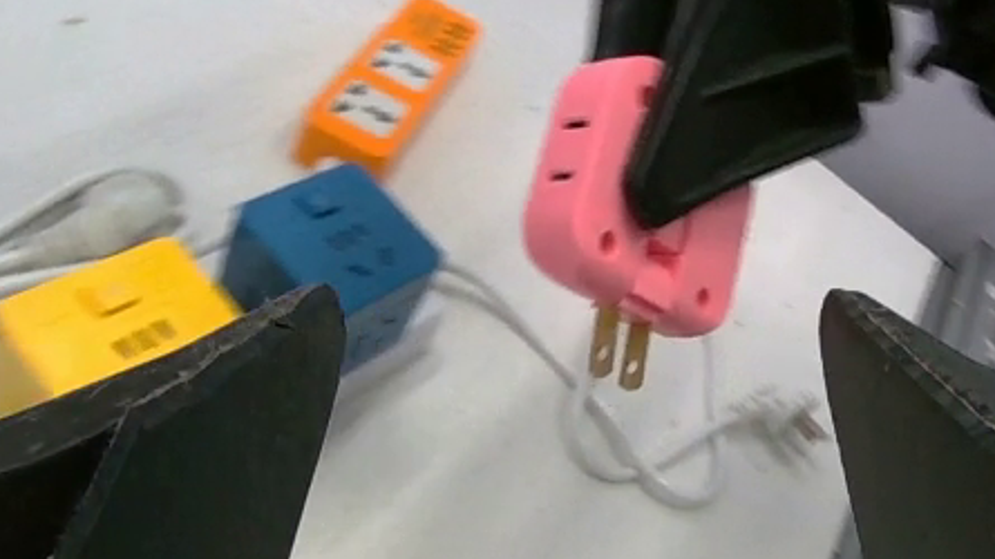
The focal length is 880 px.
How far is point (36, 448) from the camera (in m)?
0.079
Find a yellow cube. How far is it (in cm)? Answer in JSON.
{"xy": [141, 302], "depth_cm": 27.5}
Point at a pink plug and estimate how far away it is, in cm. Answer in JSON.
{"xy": [662, 280], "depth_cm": 20.7}
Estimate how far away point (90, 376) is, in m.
0.254
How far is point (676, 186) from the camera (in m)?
0.200
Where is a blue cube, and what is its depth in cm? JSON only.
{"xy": [329, 229], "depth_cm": 33.0}
